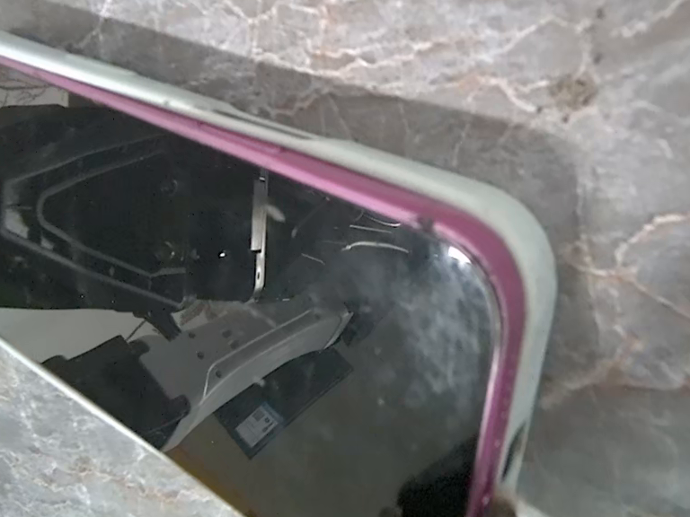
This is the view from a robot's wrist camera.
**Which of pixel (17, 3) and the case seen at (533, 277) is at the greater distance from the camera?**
pixel (17, 3)

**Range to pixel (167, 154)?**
10.9 cm

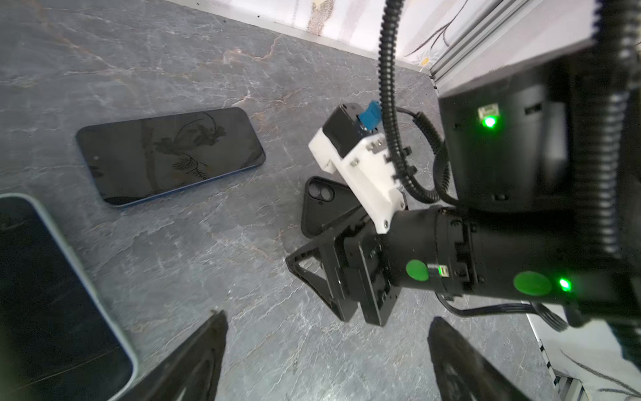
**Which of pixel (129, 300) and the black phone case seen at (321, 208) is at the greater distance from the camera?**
the black phone case seen at (321, 208)

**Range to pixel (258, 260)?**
23.2 cm

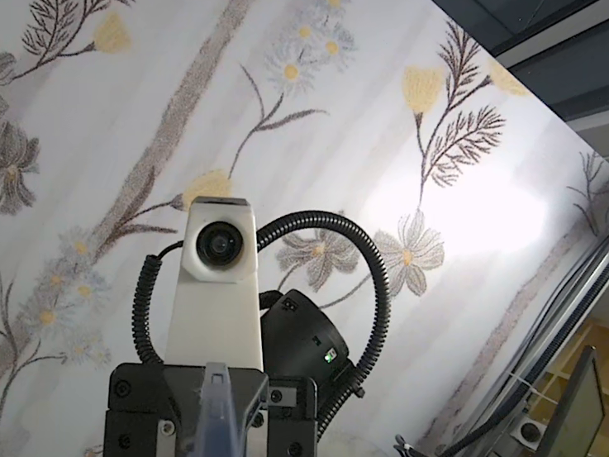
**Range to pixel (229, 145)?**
75.1 cm

